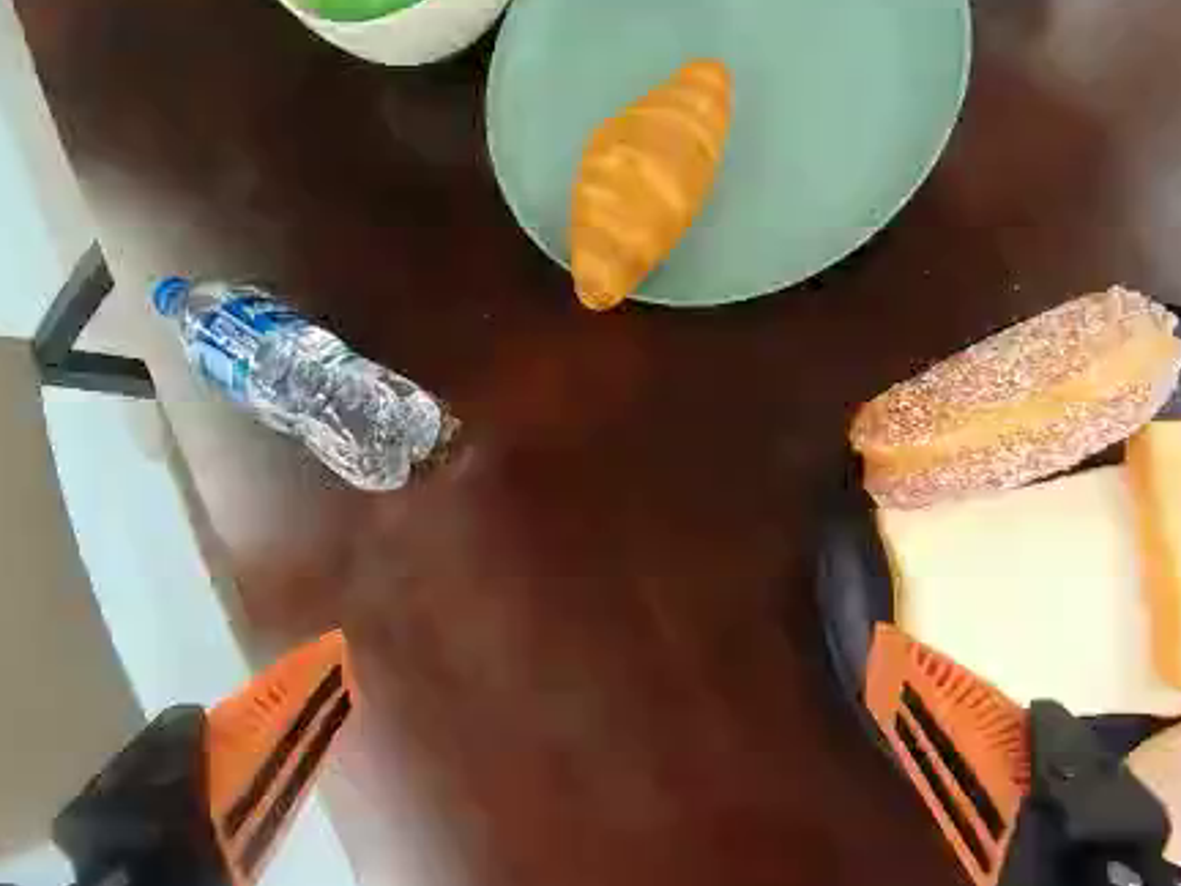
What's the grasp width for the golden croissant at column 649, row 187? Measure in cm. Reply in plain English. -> To grasp the golden croissant at column 649, row 187, the gripper must open about 6.4 cm.
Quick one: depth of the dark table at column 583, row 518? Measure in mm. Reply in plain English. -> The distance between the lens and the dark table at column 583, row 518 is 361 mm.
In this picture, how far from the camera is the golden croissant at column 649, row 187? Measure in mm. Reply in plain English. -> The golden croissant at column 649, row 187 has a depth from the camera of 315 mm.
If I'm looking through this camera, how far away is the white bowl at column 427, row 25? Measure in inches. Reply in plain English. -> Along the camera's viewing axis, the white bowl at column 427, row 25 is 14.0 in out.
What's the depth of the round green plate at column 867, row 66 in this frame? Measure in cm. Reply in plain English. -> Along the camera's viewing axis, the round green plate at column 867, row 66 is 33.9 cm out.
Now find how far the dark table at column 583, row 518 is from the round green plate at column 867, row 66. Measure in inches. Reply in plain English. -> The 3D distance between the round green plate at column 867, row 66 and the dark table at column 583, row 518 comes to 11.0 in.
